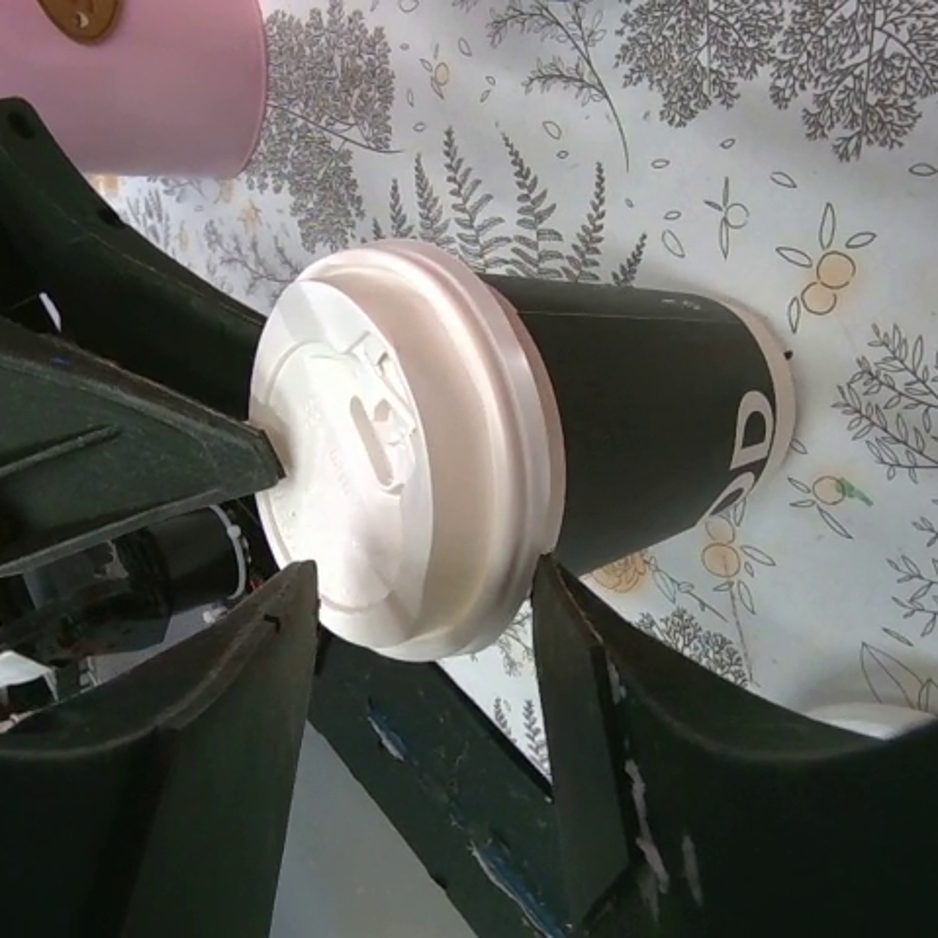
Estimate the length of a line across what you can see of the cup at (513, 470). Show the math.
Actual size ≈ 12.6 cm
Endpoints: (252, 420), (719, 510)
Size in the image = √((719 - 252)² + (510 - 420)²) = 476 px
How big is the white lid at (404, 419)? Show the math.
Actual size ≈ 8.6 cm
Endpoints: (388, 241), (427, 659)
Size in the image = √((427 - 388)² + (659 - 241)²) = 420 px
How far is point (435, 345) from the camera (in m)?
0.141
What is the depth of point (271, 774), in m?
0.104
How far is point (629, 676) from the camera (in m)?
0.088
